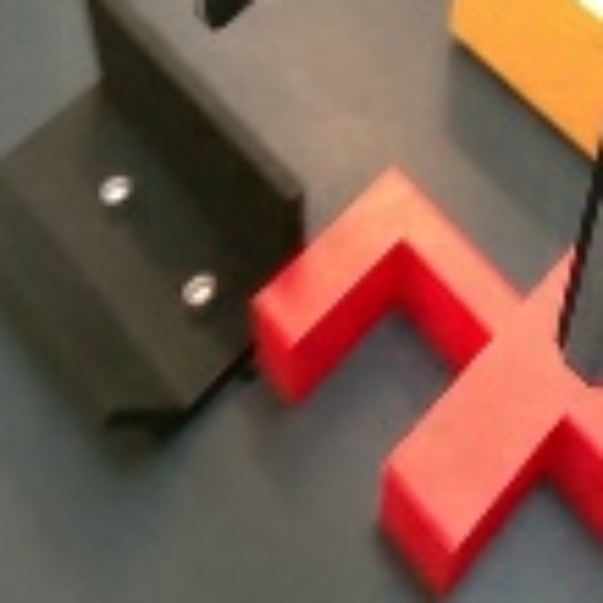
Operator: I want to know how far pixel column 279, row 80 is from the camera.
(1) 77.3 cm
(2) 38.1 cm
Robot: 2
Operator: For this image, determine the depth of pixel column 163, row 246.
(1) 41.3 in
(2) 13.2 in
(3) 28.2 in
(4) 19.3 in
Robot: 2
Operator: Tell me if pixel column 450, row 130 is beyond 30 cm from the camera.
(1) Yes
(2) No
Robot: 1
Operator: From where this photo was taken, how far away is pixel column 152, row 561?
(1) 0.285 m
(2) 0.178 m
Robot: 1
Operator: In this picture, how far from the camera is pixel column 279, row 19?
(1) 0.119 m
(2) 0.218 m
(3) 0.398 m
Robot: 3
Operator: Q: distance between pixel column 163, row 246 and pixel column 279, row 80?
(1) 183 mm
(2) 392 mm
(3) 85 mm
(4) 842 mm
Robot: 3
